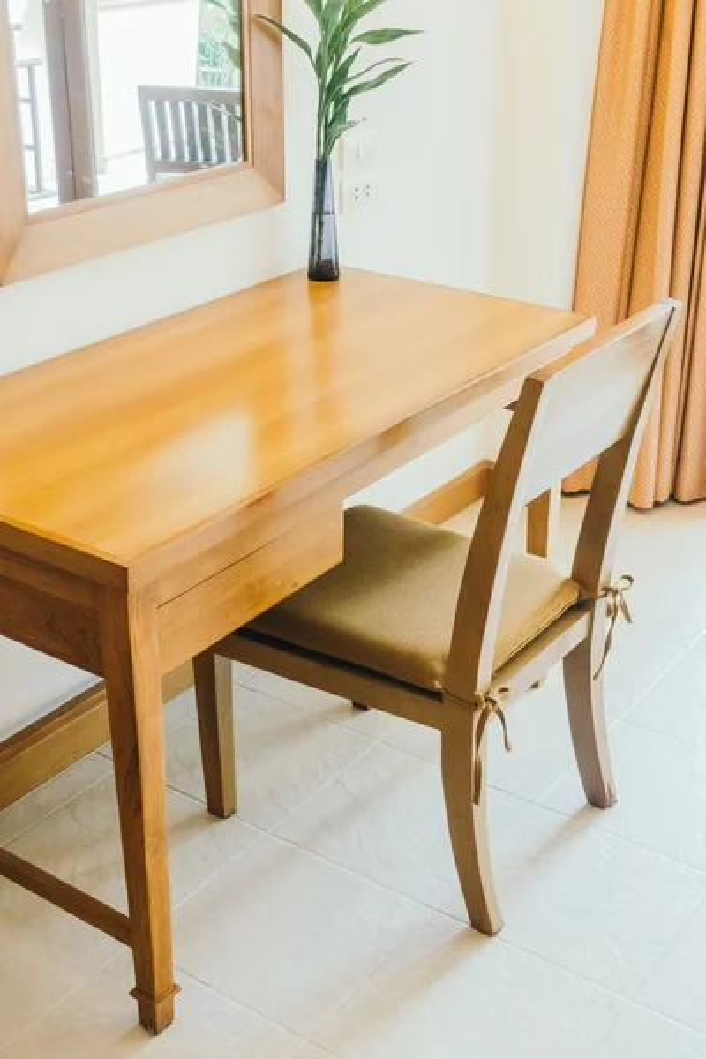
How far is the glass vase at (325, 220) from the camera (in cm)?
223.6
